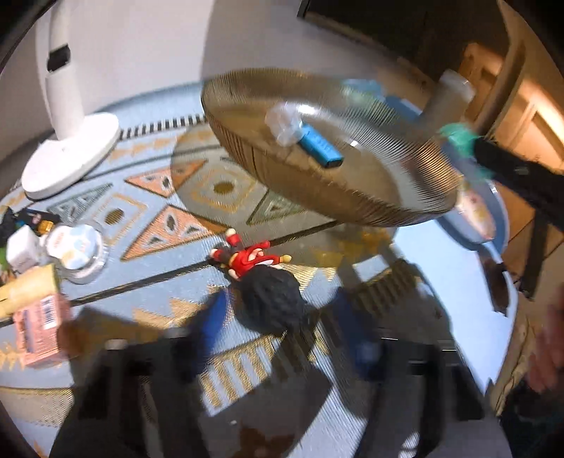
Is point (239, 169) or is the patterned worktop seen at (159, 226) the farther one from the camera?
Point (239, 169)
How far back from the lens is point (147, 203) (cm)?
~15.3 cm
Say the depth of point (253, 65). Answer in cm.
~28.1 cm
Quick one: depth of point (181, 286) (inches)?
~4.9 in
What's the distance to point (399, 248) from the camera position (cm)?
~18.8 cm
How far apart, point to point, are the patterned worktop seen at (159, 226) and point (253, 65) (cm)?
~31.4 cm
